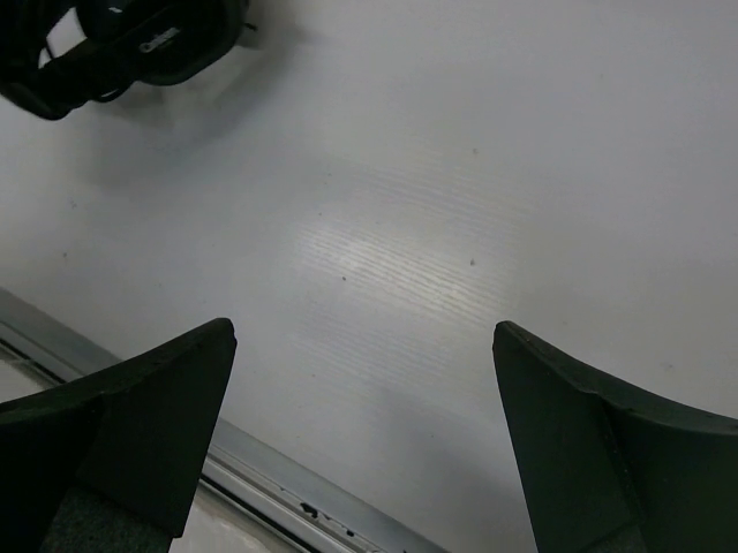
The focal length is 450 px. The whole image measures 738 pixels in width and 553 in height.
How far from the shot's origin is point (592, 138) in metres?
0.228

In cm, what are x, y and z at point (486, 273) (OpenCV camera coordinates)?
(5.5, 0.0, 23.2)

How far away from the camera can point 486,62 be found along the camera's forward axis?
0.256m

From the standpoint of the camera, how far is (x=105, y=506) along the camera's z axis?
8.1cm

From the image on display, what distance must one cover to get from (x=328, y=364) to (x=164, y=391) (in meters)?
0.153

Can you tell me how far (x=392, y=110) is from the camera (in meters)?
0.270

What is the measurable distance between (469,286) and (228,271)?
0.497 feet

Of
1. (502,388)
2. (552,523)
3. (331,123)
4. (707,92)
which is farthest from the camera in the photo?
(331,123)

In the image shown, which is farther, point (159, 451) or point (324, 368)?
point (324, 368)

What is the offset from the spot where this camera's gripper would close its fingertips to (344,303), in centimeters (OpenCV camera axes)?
(-1.4, -0.2, 10.6)

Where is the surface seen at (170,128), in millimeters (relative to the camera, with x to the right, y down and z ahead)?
(-153, -106, 329)

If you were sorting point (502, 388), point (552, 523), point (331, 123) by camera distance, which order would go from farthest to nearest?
point (331, 123), point (502, 388), point (552, 523)

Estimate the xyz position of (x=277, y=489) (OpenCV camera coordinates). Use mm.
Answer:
(-56, 119, 248)

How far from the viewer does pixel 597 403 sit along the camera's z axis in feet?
0.263

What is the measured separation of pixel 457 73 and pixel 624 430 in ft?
0.777

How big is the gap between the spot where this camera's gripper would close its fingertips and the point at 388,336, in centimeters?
9.6

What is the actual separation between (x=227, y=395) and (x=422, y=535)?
0.441ft

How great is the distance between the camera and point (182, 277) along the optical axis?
0.978 ft

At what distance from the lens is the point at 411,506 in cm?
22.2

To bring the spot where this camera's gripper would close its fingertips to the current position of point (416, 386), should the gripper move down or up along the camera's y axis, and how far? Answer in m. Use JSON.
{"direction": "down", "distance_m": 0.039}

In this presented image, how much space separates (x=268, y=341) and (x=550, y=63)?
222mm

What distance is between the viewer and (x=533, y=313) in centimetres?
22.1

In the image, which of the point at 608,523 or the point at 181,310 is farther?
the point at 181,310

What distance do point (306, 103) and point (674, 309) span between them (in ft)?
0.781

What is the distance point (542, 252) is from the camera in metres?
0.225

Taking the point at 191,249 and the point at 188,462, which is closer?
the point at 188,462

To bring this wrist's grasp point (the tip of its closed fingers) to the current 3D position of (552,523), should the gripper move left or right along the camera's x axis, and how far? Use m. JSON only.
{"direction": "right", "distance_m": 0.044}
